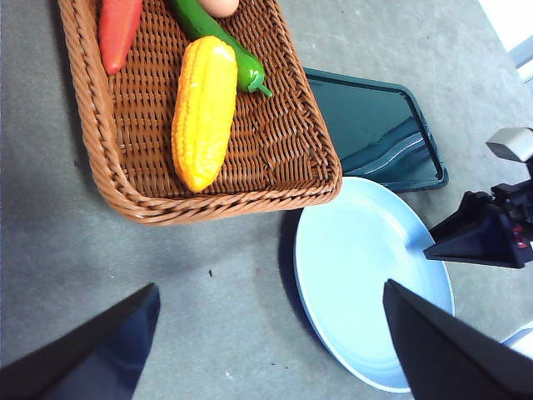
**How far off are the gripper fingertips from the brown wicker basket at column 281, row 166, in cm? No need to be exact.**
23 centimeters from the fingertips.

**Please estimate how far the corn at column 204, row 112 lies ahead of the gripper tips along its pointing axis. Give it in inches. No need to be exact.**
7 inches along the approach axis.

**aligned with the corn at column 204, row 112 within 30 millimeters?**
No.

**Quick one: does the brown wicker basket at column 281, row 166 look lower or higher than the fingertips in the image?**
In the image, the brown wicker basket at column 281, row 166 appears higher than the fingertips.

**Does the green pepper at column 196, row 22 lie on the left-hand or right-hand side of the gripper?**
Left, I think.

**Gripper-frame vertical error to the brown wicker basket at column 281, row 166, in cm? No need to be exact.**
You'd move 2 centimeters down.

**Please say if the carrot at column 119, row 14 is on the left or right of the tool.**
For the carrot at column 119, row 14, it's left.

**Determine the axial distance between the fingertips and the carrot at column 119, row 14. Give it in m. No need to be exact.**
About 0.22 meters, forward only.

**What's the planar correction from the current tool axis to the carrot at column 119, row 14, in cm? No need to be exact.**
It's 12 centimeters left and 10 centimeters up.

